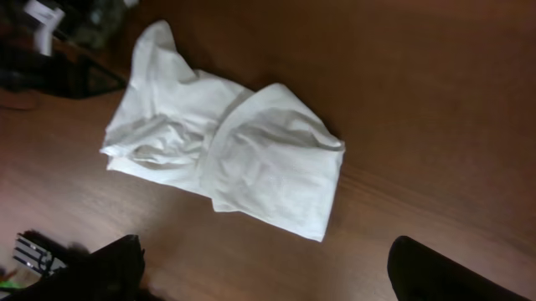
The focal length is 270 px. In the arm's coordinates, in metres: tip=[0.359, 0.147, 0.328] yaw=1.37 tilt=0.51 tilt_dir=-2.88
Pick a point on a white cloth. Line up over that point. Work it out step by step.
White cloth: at (219, 140)
Going straight down, the gripper lands at: (318, 181)
Offset right in the picture: about -0.155 m
Offset up in the picture: about 0.059 m
Picture right, in the arm's axes = (cos(yaw), sin(yaw)) = (cos(1.37), sin(1.37)) = (0.199, 0.980)
Picture up, in the arm's axes = (-sin(yaw), cos(yaw)) = (-0.980, 0.199)
Move = offset right * picture right + offset up * picture up = -0.155 * (0.199, 0.980) + 0.059 * (-0.980, 0.199) = (-0.089, -0.140) m
Goal = tip + move = (0.359, 0.147) + (-0.089, -0.140) = (0.270, 0.007) m
Length of the move = sqrt((-0.089)^2 + (-0.140)^2) = 0.166 m
Lined up before the move (within 0.02 m)? 0.166 >= 0.02, so no
